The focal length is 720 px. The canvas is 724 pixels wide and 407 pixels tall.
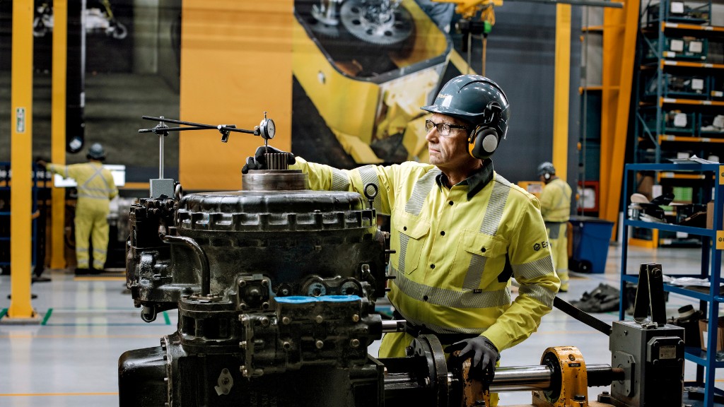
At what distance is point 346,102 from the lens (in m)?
9.81

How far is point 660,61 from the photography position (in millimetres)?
12688

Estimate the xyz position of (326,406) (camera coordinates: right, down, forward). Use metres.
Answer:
(-0.08, 0.43, 1.53)

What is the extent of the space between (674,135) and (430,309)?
1238 cm

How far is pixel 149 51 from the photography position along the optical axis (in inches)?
374

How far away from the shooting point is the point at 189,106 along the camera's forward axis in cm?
943

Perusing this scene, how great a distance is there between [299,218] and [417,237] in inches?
30.8

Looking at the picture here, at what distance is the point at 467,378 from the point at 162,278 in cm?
77

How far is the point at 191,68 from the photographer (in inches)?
372

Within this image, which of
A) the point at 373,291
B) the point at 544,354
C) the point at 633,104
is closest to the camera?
the point at 373,291

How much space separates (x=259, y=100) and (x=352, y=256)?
8.22 metres

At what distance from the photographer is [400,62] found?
10.0 meters

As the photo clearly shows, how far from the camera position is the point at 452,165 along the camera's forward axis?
7.18ft

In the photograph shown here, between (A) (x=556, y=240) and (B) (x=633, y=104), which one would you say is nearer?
(A) (x=556, y=240)

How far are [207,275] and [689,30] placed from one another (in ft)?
44.1

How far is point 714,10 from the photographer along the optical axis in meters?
14.7

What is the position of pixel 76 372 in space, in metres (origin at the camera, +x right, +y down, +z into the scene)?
(-2.02, 1.20, 5.07)

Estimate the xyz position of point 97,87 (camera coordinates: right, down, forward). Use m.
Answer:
(-3.52, -1.54, 9.50)

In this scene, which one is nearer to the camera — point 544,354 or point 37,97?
point 544,354

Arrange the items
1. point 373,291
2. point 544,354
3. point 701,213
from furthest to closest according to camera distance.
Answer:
point 701,213 → point 544,354 → point 373,291

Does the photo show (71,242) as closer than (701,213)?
No

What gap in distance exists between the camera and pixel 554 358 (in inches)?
75.5

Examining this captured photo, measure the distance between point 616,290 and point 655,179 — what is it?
5.49 meters
